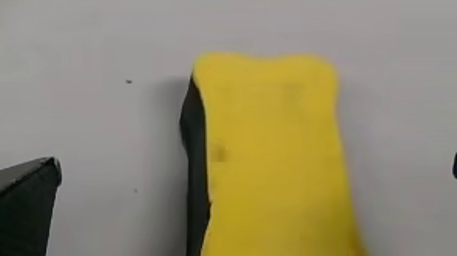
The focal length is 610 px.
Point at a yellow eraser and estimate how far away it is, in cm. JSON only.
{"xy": [274, 202], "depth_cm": 11.8}
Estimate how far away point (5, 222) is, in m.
0.077
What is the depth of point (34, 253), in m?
0.090
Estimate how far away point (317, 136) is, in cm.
13.0
